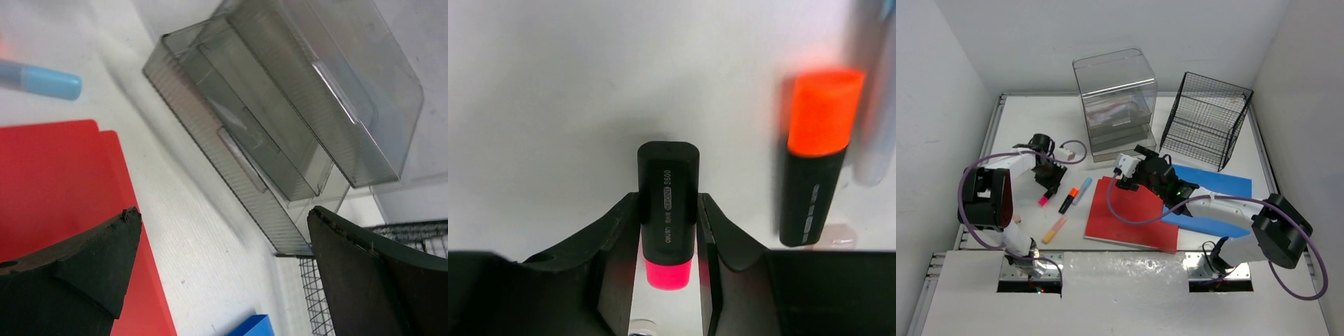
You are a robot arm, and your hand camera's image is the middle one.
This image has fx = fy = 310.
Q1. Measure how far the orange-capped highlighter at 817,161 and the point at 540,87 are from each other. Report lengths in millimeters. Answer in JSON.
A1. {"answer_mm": 120}

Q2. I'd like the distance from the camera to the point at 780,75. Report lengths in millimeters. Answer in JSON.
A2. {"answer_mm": 125}

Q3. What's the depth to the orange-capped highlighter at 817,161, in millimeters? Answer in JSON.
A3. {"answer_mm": 133}

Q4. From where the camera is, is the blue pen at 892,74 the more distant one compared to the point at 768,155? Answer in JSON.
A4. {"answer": false}

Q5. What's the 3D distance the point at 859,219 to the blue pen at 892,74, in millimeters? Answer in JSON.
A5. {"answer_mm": 102}

